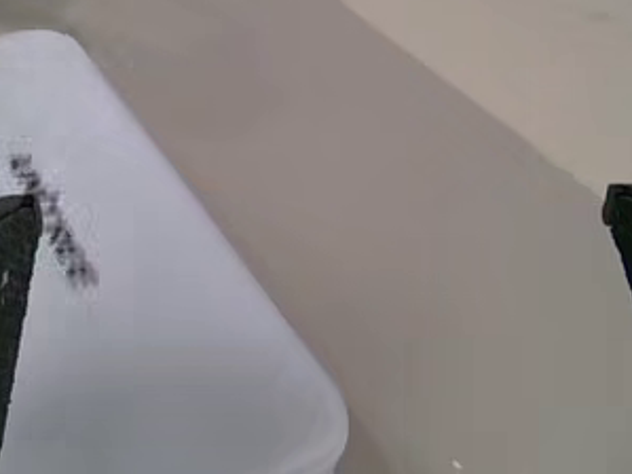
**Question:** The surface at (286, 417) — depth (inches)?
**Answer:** around 7.6 inches

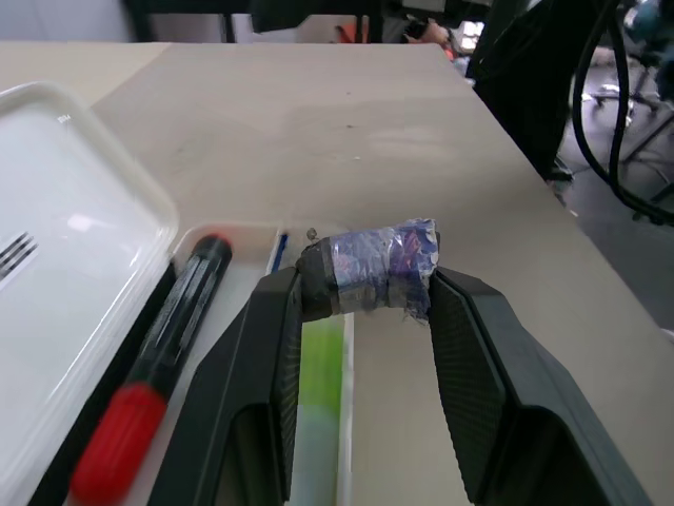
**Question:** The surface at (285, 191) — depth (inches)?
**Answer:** around 11.1 inches

